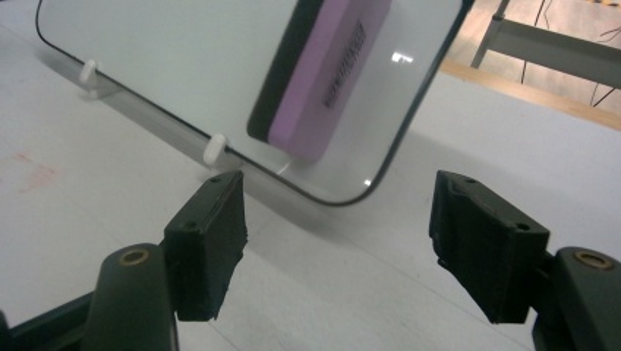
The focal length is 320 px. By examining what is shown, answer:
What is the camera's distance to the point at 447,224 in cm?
9.2

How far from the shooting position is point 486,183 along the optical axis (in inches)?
10.56

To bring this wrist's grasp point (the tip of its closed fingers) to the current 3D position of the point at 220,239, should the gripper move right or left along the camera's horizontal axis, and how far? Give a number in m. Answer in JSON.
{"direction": "left", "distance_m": 0.031}

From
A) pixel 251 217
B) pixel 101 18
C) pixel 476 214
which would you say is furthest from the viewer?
pixel 101 18

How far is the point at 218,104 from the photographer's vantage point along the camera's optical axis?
0.766 feet

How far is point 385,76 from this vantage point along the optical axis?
7.38 inches

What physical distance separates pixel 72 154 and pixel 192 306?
246 mm

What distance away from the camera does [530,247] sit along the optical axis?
0.068 metres

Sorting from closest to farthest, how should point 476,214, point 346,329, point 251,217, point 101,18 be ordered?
point 476,214 → point 346,329 → point 251,217 → point 101,18

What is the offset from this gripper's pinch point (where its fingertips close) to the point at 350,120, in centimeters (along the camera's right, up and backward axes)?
(1.6, 4.0, -8.2)

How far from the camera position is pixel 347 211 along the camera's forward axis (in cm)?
23.3

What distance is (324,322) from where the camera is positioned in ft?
0.573

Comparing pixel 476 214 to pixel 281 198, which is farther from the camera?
pixel 281 198

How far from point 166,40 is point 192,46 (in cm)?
3.0

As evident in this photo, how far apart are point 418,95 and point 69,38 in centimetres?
33.6

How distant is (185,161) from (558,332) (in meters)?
0.248

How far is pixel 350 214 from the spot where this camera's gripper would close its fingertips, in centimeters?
12.2

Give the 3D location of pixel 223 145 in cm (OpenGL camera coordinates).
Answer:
(-6.1, 2.1, -22.5)

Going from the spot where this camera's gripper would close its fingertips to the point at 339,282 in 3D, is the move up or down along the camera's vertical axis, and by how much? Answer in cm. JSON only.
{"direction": "down", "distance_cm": 5.9}

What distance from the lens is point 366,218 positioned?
0.752ft

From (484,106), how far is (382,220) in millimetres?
223

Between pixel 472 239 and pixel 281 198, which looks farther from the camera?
pixel 281 198

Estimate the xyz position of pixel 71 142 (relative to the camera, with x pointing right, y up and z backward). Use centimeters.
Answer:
(-19.7, 2.7, -26.1)

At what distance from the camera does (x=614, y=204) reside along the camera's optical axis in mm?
262

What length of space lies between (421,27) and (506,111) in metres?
0.232

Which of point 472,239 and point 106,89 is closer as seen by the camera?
point 472,239

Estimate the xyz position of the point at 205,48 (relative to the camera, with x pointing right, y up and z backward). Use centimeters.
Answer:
(-7.9, 9.6, -24.0)
